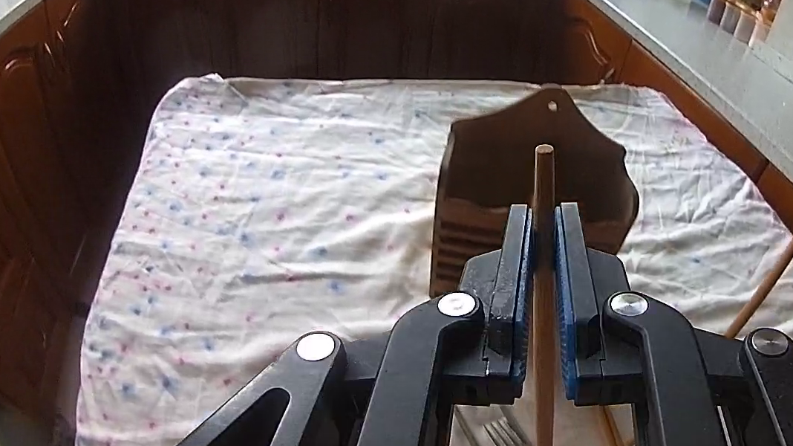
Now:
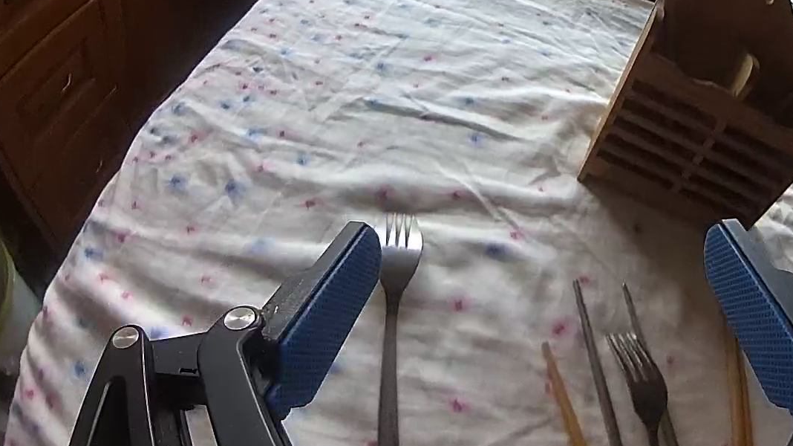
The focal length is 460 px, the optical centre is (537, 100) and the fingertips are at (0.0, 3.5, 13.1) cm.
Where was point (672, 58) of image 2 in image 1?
[466, 197]
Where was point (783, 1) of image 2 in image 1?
[566, 102]
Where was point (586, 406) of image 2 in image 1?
out of view
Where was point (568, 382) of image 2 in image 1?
out of view
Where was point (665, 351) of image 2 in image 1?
[534, 425]
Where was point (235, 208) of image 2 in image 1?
[176, 400]
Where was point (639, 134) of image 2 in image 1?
[462, 257]
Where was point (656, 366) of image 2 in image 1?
[527, 441]
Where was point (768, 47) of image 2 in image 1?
[563, 145]
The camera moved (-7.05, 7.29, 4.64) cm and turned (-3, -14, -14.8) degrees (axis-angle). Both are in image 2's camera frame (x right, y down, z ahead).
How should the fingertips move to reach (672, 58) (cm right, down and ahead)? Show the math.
Same point in image 1: (466, 197)
Lens distortion: small
With the camera's turn undone = (466, 197) rotated by (3, 14, 14.8) degrees = (559, 165)
Parallax in x = 559 - 672 = -113 px
Pixels from centre = 559 - 537 = 22 px
Depth = (focal length * move right - pixels from centre * move ahead) / parallax = (460 * (-7.05) - 22 * 4.64) / (-113) = (-3243 - 102.08) / (-113) = -3345.08 / (-113) = 29.6 cm
Right of the camera ≈ 8.9 cm
Down from the camera ≈ -2.8 cm
Offset = (right, down, depth) - fingertips = (8.9, -2.8, 29.6) - (0.0, 3.5, 13.1) = (8.9, -6.3, 16.5) cm
If I closed now, would that point be between the fingertips? no
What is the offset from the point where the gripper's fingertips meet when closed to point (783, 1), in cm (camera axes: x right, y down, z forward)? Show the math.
Same point in image 1: (566, 102)
Lens distortion: too large to triangulate
Estimated depth ≈ 29.1 cm
Right of the camera ≈ 17.7 cm
Down from the camera ≈ -7.1 cm
Offset = (right, down, depth) - fingertips = (17.7, -7.1, 29.1) - (0.0, 3.5, 13.1) = (17.7, -10.6, 16.0) cm
If I closed now, would that point be between the fingertips? no
